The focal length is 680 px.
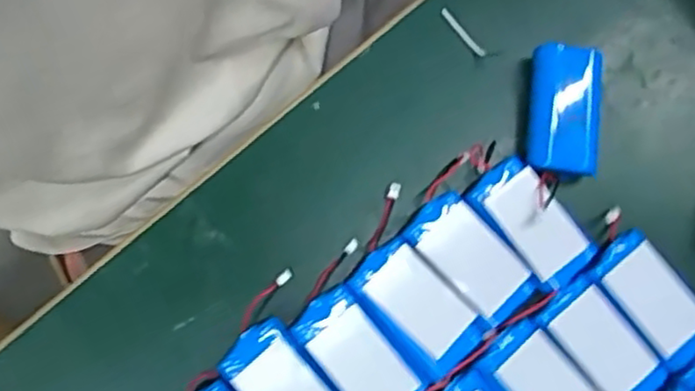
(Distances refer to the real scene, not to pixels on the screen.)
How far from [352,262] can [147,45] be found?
16.1 cm

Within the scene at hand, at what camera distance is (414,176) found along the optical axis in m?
0.361

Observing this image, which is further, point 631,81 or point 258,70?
point 258,70

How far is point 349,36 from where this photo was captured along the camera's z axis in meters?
0.515

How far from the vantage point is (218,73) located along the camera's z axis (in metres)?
0.459

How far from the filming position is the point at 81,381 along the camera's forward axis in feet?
1.097

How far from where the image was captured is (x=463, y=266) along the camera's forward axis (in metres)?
0.341

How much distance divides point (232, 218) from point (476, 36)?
6.51 inches

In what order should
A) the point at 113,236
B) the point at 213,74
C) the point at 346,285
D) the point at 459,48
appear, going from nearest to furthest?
1. the point at 346,285
2. the point at 459,48
3. the point at 213,74
4. the point at 113,236

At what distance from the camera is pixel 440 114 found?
370 mm

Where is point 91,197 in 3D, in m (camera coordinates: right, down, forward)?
(-0.170, 0.001, 0.453)

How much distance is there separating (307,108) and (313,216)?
0.058m

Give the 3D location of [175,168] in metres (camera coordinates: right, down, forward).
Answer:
(-0.121, -0.019, 0.478)

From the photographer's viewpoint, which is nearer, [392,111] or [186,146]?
[392,111]

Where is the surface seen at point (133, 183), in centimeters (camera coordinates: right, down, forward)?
(-14.5, -0.8, 46.3)

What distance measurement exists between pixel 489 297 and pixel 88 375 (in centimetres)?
20.2

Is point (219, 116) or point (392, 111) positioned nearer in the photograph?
point (392, 111)

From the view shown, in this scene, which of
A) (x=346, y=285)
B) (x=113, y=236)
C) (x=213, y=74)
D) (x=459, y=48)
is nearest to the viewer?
(x=346, y=285)

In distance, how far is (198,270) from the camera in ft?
1.143

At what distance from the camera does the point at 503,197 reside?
0.346 metres

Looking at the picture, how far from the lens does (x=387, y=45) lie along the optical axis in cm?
37.4

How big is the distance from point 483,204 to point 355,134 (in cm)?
7.7

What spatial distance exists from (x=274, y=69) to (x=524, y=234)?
0.227 m
